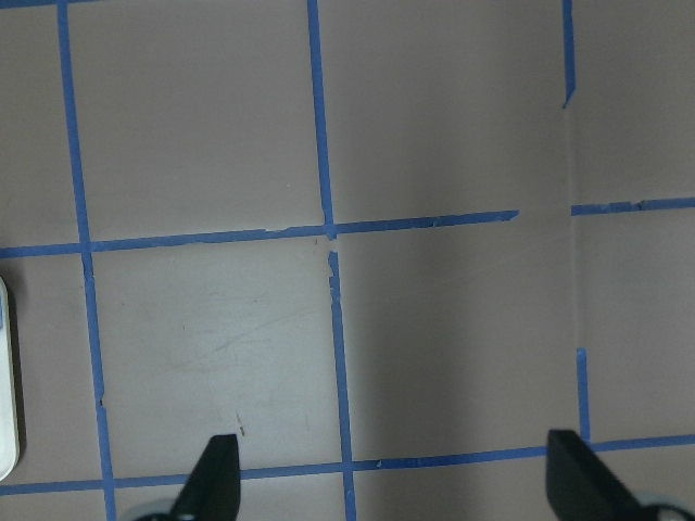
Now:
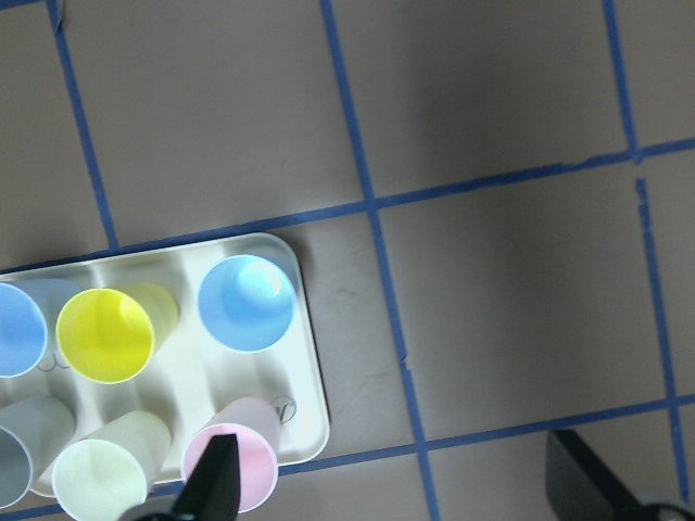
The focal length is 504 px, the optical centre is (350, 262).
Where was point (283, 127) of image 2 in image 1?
[12, 166]
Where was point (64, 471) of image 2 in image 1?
out of view
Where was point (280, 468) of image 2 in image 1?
out of view
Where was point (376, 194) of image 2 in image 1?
[91, 238]
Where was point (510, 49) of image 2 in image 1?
[225, 123]
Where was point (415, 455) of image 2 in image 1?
[101, 490]
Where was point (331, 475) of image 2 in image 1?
[21, 503]
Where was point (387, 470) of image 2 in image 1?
[75, 504]
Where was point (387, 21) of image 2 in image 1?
[116, 85]
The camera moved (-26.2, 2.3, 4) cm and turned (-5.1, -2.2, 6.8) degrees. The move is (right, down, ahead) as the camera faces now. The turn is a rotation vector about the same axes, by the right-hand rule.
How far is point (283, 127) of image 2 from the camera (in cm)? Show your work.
Same point in image 1: (12, 166)
Lens distortion: small
Corrected for the turn = (12, 166) rotated by (5.1, 2.2, -6.8) degrees = (22, 161)
Parallax in x = 22 - 283 = -261 px
Pixels from centre = 22 - 350 = -328 px
Depth = (focal length · move right - pixels from centre · move ahead) / parallax = (504 · (-26.2) - (-328) · 4) / (-261) = (-13204.8 - (-1312)) / (-261) = -11892.8 / (-261) = 45.6 cm
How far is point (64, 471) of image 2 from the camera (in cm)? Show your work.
Same point in image 1: out of view, so can't triangulate
Estimated depth ≈ 40.0 cm
